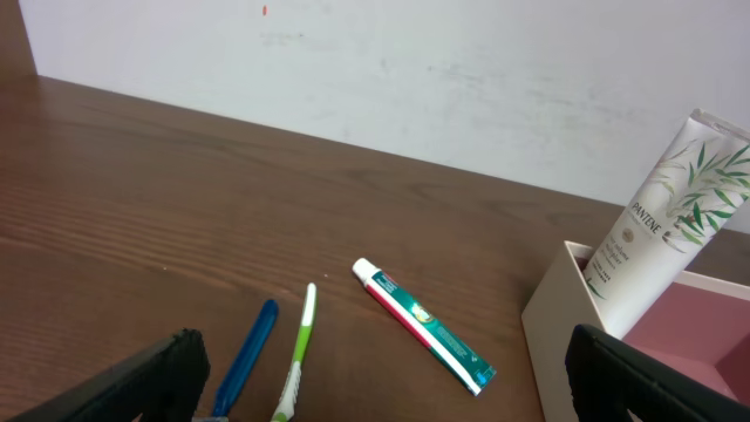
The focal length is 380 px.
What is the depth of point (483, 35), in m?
0.511
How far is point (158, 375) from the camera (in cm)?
7.5
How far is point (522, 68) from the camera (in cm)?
52.9
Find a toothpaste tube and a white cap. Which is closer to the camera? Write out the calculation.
Toothpaste tube: at (466, 365), depth: about 28.6 cm
White cap: at (363, 269), depth: about 34.2 cm
Compare the depths: 28.6 < 34.2
Closer: toothpaste tube
